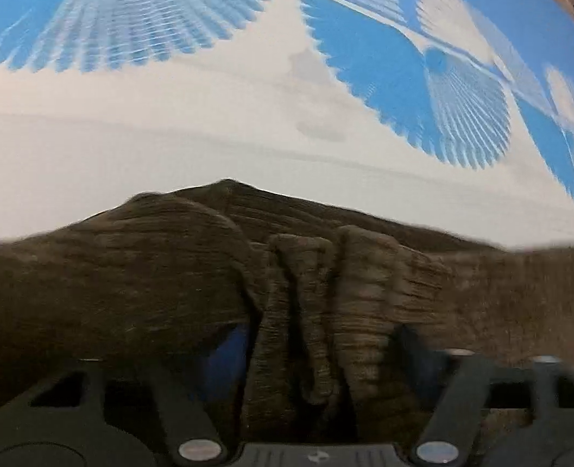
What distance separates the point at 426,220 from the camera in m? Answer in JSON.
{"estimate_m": 0.267}
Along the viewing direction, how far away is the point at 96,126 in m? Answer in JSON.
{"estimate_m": 0.186}
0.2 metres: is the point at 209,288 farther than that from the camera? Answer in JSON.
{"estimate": false}
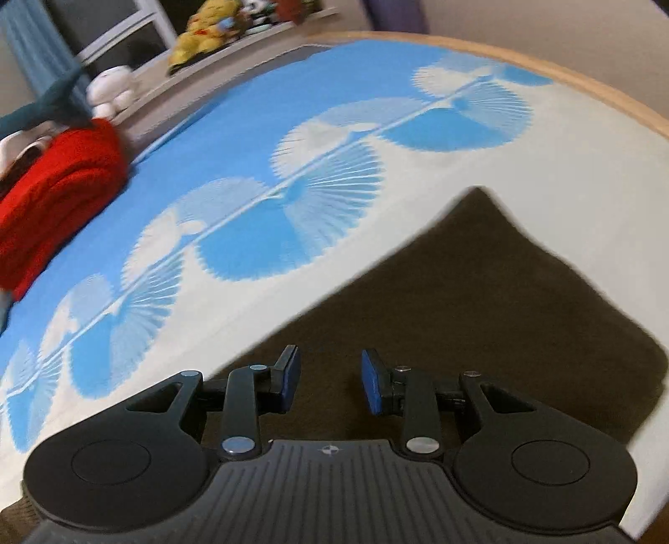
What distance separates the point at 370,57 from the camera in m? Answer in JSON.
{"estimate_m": 0.657}
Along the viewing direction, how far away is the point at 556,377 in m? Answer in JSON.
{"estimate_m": 0.160}
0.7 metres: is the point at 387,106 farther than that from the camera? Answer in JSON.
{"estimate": false}
